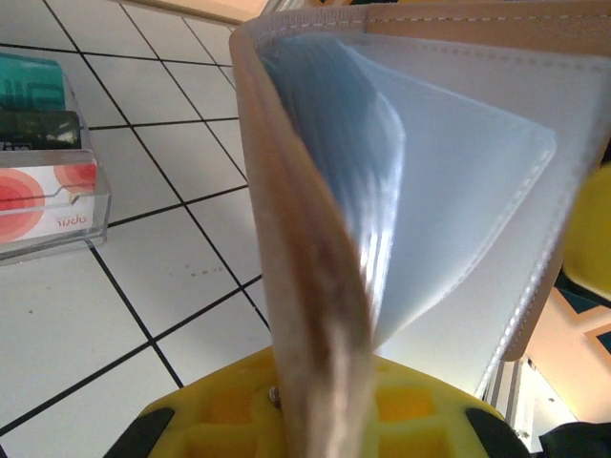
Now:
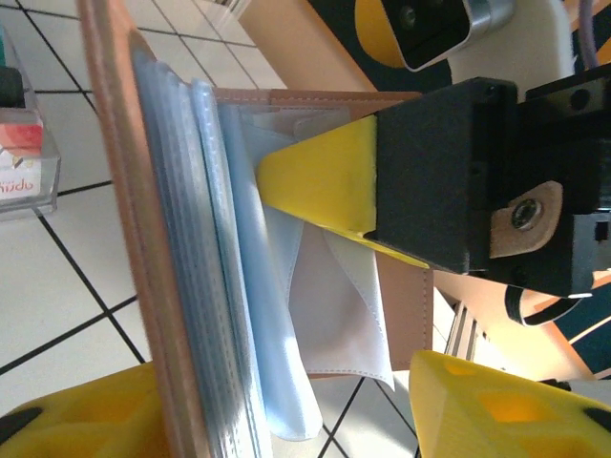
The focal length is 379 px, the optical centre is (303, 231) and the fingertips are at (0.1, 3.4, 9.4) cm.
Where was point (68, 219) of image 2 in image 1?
[117, 250]
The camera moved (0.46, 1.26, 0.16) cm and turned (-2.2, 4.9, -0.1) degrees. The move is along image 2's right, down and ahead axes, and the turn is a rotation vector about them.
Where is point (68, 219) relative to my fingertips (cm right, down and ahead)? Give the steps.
Match in image 1: (117, 250)
Lens distortion: small
Without the rotation = (117, 250) rotated by (2.2, -4.9, 0.1) degrees = (75, 236)
Disparity in y = 236 - 219 = 17 px
Pixels from centre = 236 - 231 = 5 px
Depth = (focal length * move down - pixels from centre * move ahead) / disparity = (379 * 1.26 - 5 * 0.16) / 17 = (477.54 - 0.8) / 17 = 476.74 / 17 = 28.0 cm
Right of the camera ~ -17.6 cm
Down from the camera ~ -0.8 cm
From the fingertips = (right, down, depth) - fingertips = (-17.6, -0.8, 28.0) - (0.1, 3.4, 9.4) = (-17.7, -4.2, 18.6) cm
Between the fingers? no
